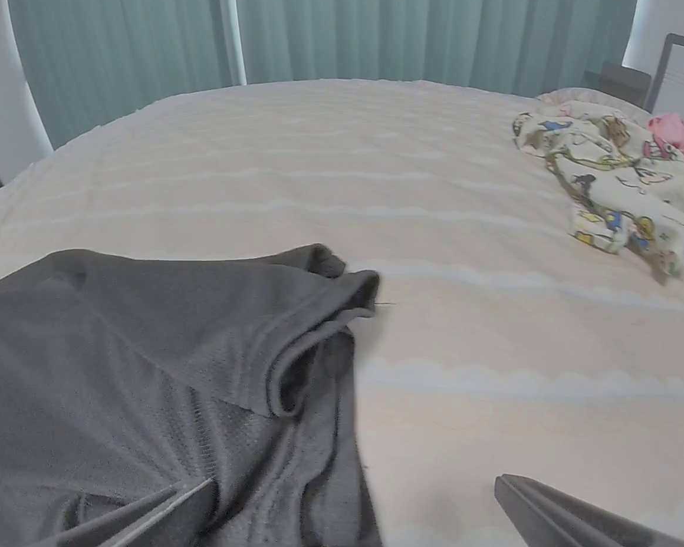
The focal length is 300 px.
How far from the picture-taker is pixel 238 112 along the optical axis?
2.065ft

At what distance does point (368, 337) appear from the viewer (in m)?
0.15

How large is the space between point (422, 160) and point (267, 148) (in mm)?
202

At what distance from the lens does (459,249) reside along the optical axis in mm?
212

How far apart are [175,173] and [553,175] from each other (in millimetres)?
478

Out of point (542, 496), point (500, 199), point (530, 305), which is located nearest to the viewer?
point (542, 496)

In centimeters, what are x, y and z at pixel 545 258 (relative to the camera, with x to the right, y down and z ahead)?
(15.2, -1.6, 20.6)

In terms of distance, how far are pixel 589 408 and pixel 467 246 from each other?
0.13m

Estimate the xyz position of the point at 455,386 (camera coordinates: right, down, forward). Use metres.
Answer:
(0.054, 0.052, 0.130)

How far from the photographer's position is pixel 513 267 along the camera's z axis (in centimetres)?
19.7

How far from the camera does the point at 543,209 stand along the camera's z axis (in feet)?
0.88

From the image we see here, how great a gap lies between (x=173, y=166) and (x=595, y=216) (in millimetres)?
492

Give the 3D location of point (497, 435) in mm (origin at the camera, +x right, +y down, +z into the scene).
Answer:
(68, 68, 110)

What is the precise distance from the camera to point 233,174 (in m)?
0.34

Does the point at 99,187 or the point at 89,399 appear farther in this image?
the point at 99,187

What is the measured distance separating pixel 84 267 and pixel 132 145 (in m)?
0.51

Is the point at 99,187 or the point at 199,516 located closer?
the point at 199,516

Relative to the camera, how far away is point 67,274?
16.3cm

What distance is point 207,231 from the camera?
243 millimetres

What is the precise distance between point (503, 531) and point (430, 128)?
52.1cm

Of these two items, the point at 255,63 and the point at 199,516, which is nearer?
the point at 199,516

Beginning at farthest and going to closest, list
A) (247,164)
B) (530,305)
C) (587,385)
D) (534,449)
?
(247,164)
(530,305)
(587,385)
(534,449)

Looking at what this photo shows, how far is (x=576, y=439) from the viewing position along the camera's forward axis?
0.10 metres
